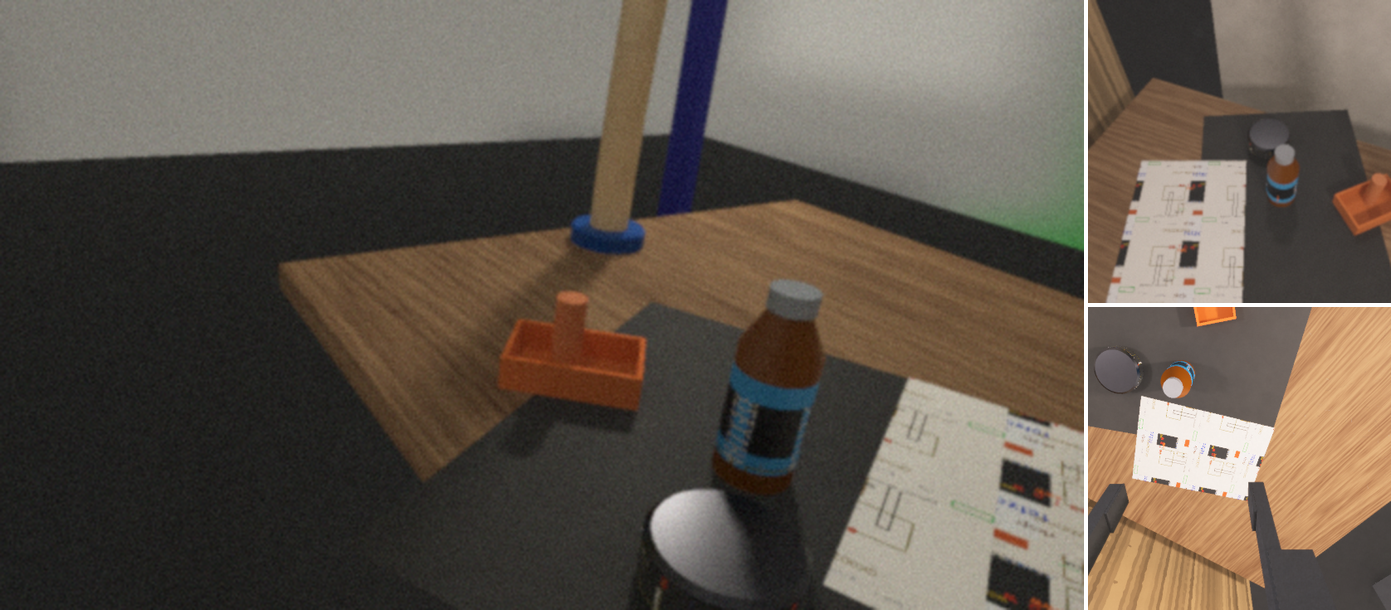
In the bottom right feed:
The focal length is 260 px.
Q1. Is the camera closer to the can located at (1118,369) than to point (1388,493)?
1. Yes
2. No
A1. 1.

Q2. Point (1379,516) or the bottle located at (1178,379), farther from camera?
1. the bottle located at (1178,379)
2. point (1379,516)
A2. 2.

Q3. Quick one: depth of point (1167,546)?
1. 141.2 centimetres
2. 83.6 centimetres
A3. 2.

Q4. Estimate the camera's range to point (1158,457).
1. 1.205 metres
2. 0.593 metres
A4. 2.

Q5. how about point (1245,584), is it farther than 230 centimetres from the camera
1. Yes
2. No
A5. 2.

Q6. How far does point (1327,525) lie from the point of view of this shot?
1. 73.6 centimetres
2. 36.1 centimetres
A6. 1.

